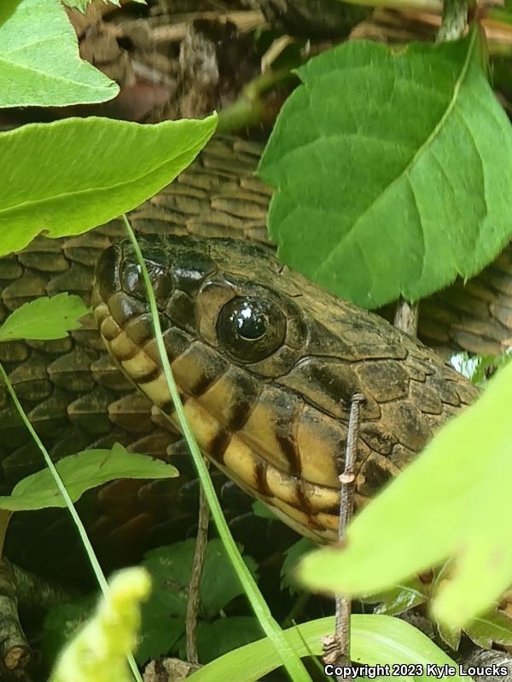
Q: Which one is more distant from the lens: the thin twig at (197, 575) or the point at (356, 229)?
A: the point at (356, 229)
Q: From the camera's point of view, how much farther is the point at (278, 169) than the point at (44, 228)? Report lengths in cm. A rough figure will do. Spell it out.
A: five centimetres
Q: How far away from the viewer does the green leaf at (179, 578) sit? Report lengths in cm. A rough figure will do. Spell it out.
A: fourteen centimetres
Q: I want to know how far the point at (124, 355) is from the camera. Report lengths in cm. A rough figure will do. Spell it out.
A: thirteen centimetres
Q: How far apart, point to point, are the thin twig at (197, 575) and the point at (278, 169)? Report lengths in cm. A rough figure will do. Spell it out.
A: five centimetres
